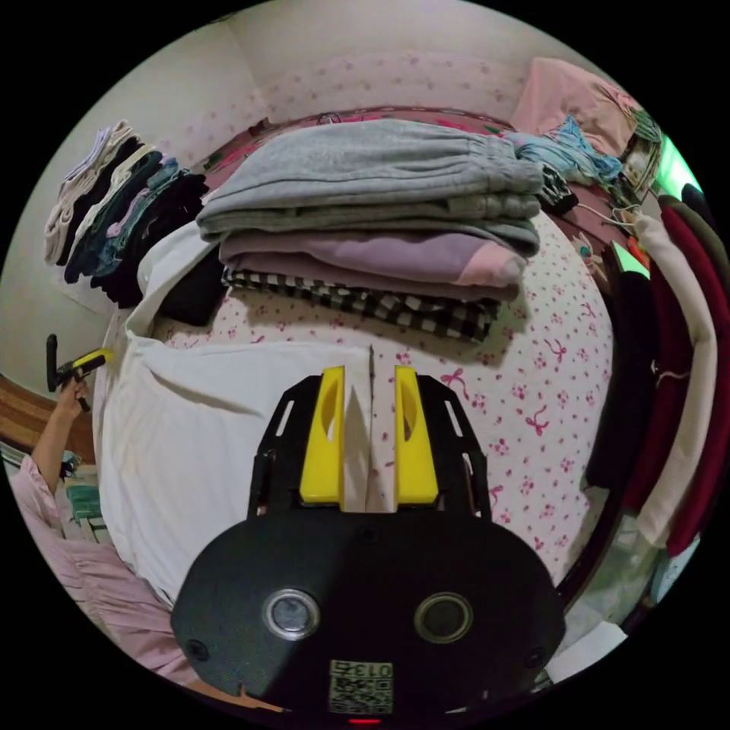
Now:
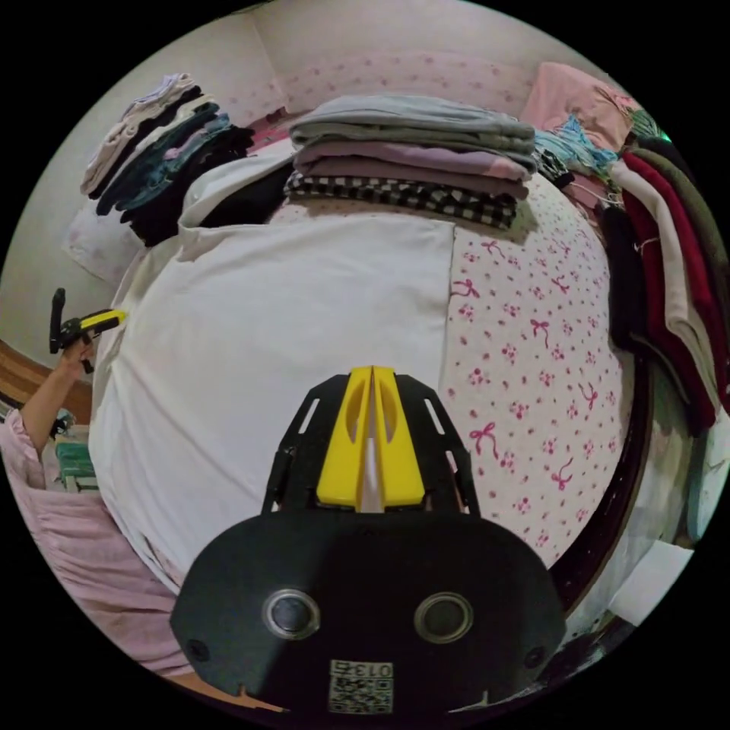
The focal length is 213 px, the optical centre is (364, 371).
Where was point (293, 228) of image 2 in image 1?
[232, 343]
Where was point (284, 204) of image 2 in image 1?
[227, 297]
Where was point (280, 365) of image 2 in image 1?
[235, 513]
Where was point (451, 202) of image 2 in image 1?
[407, 310]
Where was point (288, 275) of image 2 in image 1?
[229, 417]
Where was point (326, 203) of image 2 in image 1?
[266, 302]
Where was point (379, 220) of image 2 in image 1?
[317, 342]
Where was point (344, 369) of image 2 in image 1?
hidden
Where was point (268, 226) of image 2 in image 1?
[211, 331]
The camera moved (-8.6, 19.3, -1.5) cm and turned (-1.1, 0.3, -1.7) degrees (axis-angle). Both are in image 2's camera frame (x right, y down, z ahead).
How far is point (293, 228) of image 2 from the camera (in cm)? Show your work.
Match in image 1: (232, 343)
Lens distortion: too large to triangulate
Estimated depth ~ 31.5 cm
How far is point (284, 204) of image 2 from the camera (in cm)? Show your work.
Match in image 1: (227, 297)
Lens distortion: too large to triangulate
Estimated depth ~ 34.8 cm
